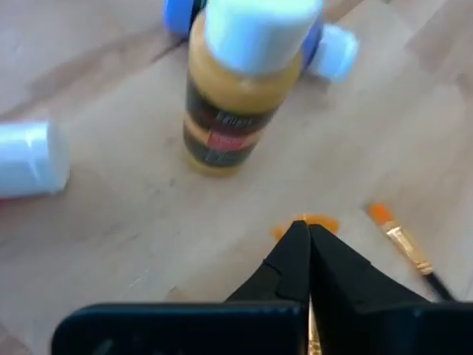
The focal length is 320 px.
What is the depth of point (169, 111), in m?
0.16
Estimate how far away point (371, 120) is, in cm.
19.6
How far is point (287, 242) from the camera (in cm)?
8.9
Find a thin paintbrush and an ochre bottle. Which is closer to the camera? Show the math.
Thin paintbrush: pixel (378, 212), depth ≈ 17.6 cm
Ochre bottle: pixel (249, 33), depth ≈ 7.2 cm
Depths: 7.2 < 17.6
Answer: ochre bottle
